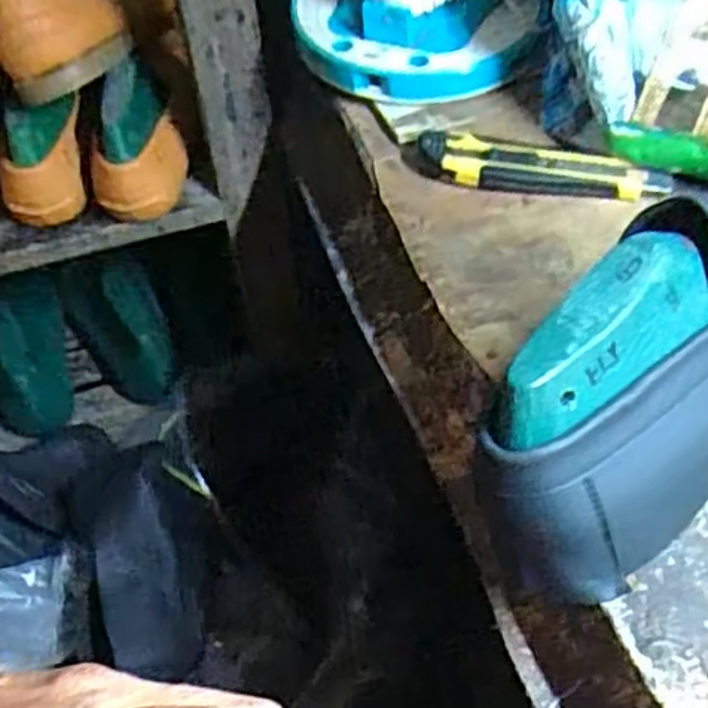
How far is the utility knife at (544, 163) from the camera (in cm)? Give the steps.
Edge pixels: (415, 147), (673, 192)
True size across the line of sight ≈ 16.5 cm
Apparent size = sqrt((673 - 415)^2 + (192 - 147)^2) = 262 px
Focal length ≈ 890 px
Distance from the camera = focal length * true size / apparent size = 890 * 16.5 / 262 = 56.0 cm
